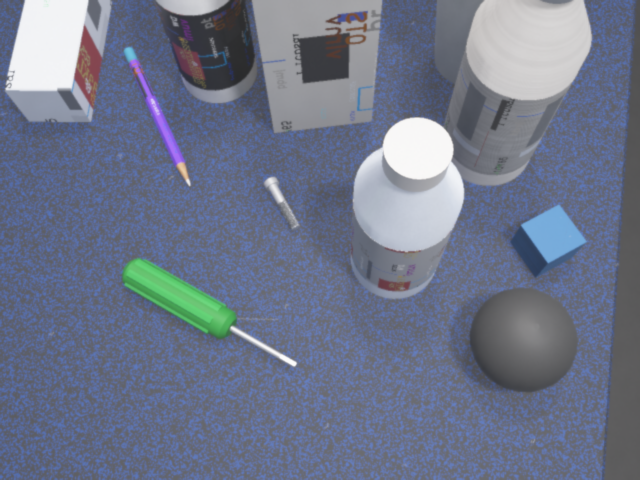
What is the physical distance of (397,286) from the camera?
0.389 meters

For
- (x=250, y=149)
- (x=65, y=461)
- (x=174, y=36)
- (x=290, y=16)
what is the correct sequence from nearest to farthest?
1. (x=290, y=16)
2. (x=65, y=461)
3. (x=174, y=36)
4. (x=250, y=149)

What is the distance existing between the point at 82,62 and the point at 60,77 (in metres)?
0.022

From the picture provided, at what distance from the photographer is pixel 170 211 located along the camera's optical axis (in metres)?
0.437

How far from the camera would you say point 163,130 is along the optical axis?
1.483 feet

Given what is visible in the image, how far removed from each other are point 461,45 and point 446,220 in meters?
0.154

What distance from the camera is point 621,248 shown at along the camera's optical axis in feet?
3.826

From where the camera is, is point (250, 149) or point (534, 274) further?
point (250, 149)

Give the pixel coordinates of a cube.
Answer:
[547, 241]

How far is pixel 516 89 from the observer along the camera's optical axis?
0.340 m

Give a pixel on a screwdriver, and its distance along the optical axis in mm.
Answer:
(187,303), 394 mm

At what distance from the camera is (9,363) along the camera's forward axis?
40.3 centimetres

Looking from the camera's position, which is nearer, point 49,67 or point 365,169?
point 365,169

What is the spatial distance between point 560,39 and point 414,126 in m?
0.086

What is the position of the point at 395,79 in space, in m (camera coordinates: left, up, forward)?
(-0.052, 0.111, 0.470)

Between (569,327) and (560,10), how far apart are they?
0.158m

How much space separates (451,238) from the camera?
16.77 inches

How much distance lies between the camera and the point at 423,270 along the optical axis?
371mm

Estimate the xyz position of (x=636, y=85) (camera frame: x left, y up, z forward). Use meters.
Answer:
(-0.600, 0.293, 1.286)
